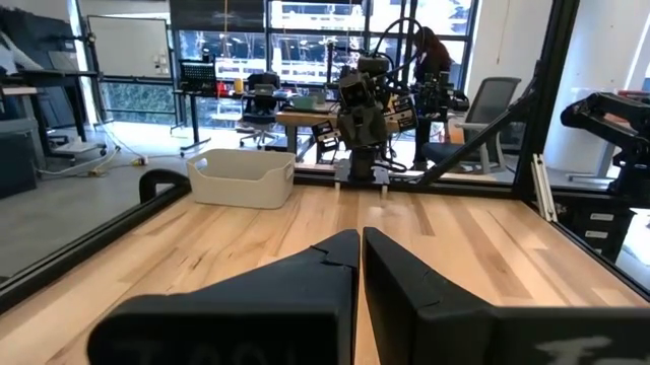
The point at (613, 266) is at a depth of 48.3 centimetres.
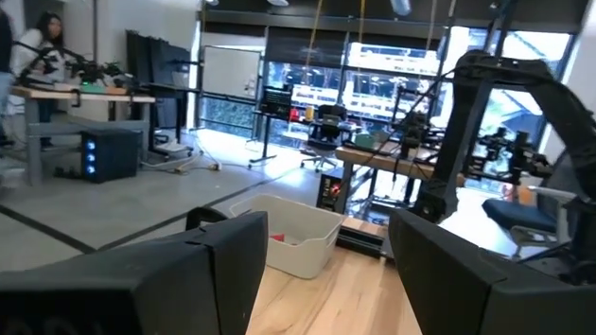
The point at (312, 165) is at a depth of 501.0 centimetres.
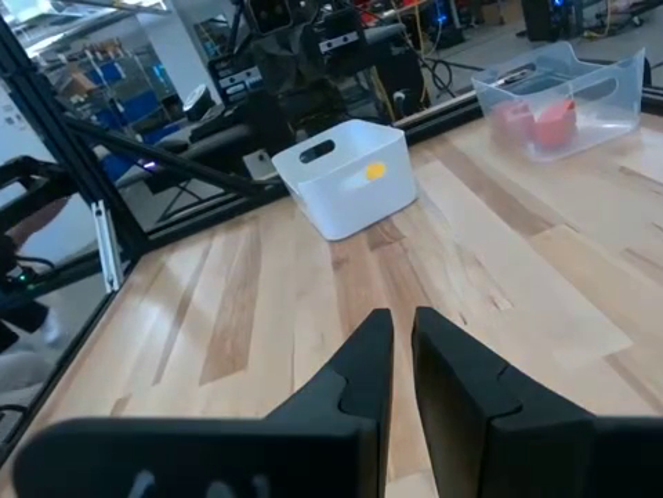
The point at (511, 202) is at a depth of 44.4 centimetres.
